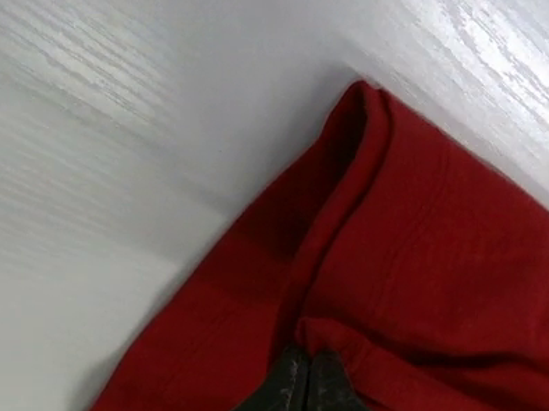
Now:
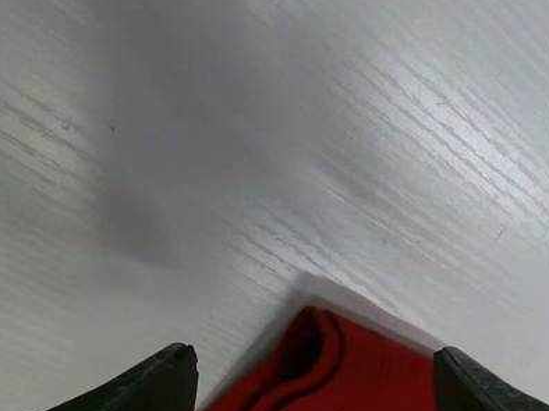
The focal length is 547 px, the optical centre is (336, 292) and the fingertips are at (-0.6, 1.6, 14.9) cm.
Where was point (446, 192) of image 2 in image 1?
out of view
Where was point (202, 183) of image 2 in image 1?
out of view
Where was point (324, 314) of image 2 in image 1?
[377, 93]
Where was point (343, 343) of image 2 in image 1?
[391, 132]
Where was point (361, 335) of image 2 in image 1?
[417, 126]
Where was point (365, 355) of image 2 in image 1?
[419, 151]
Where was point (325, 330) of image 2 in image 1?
[371, 114]
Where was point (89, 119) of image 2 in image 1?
out of view
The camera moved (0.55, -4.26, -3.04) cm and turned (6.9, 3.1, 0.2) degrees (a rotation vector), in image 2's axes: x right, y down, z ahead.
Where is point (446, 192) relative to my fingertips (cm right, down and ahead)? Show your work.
In image 1: out of view, so can't triangulate
Estimated depth ≈ 17.2 cm
Right of the camera = (x − centre x) × depth / focal length = (446 − 336) × 17.2 / 547 = 3.5 cm
Down from the camera = (y − centre y) × depth / focal length = (192 − 292) × 17.2 / 547 = -3.1 cm
From the fingertips = (right, down, depth) − fingertips = (3.5, -3.1, 17.2) − (-0.6, 1.6, 14.9) = (4.1, -4.7, 2.3) cm
Is that point where the fingertips would close? no
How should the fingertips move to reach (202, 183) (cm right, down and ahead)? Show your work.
In image 1: out of view, so can't triangulate
Estimated depth ≈ 15.3 cm
Right of the camera = (x − centre x) × depth / focal length = (202 − 336) × 15.3 / 547 = -3.7 cm
Down from the camera = (y − centre y) × depth / focal length = (183 − 292) × 15.3 / 547 = -3.0 cm
From the fingertips = (right, down, depth) − fingertips = (-3.7, -3.0, 15.3) − (-0.6, 1.6, 14.9) = (-3.1, -4.6, 0.4) cm
Is that point where the fingertips would close? no
